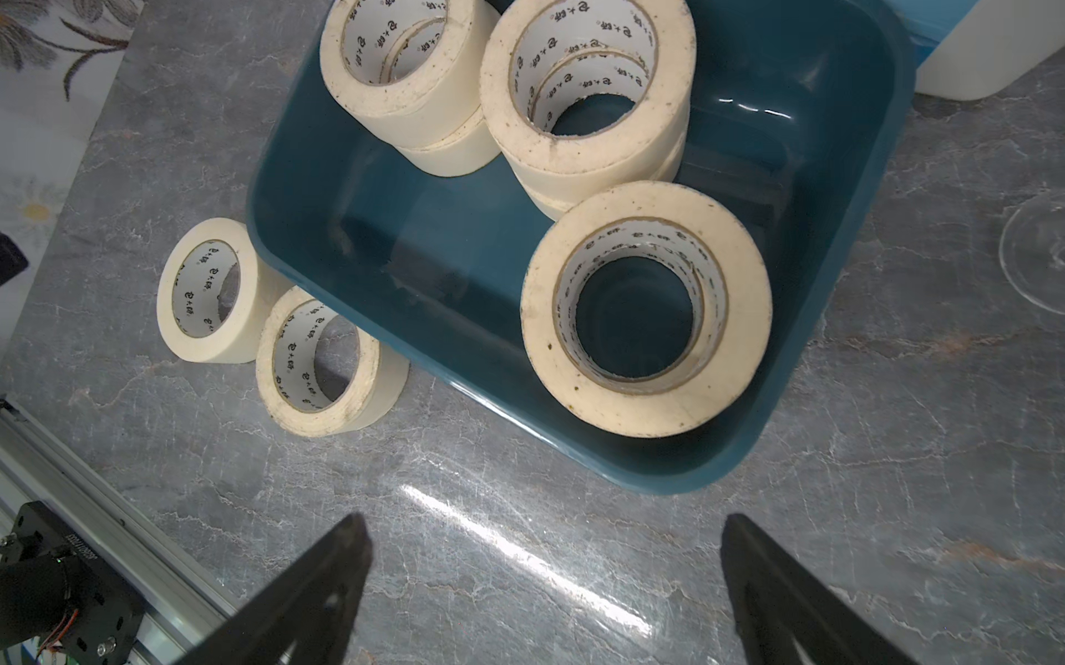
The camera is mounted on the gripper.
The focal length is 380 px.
1. teleop here, will the roll at [663, 223] fit between the pads at 80 mm open?
no
2. Can you tell how far the roll at [663, 223] is from the camera, in mm? Roughly is fine.
180 mm
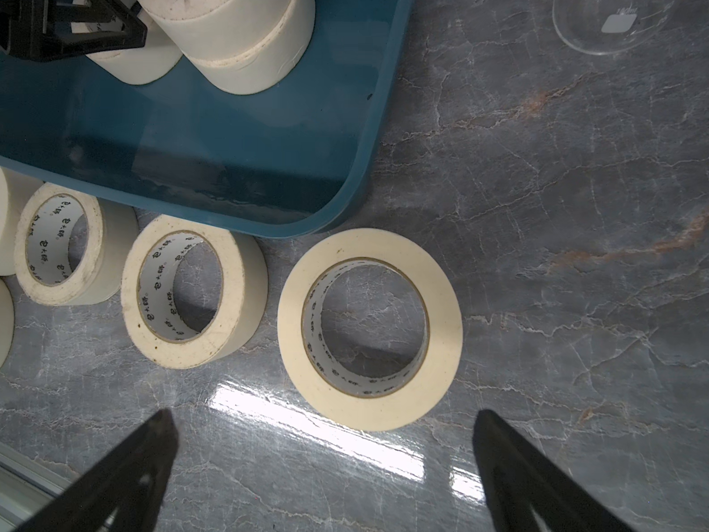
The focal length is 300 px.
3. Can you tell how far the roll at [379, 403] is from the camera, in mm? Roughly is fine.
180 mm
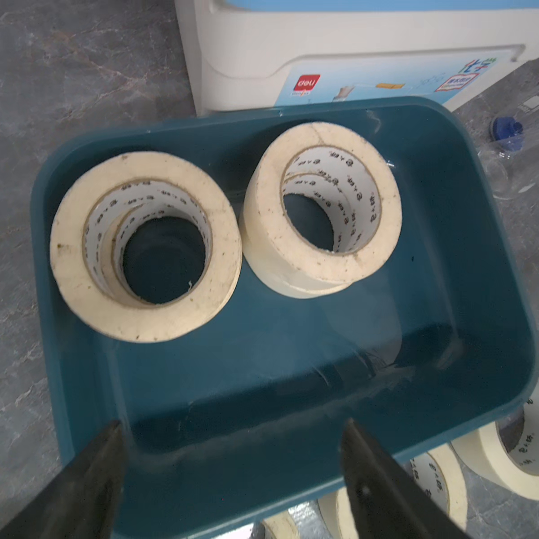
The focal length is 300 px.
4. Can you tell how far the roll beneath at [538, 468] is from the camera, in mm? Roughly is fine.
265 mm
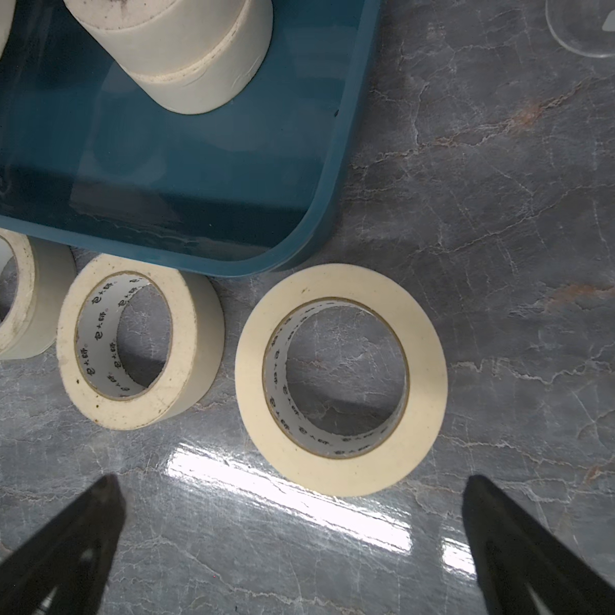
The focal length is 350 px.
5. Can you tell how far the roll at [334, 464] is from the camera, in mm? Roughly is fine.
182 mm
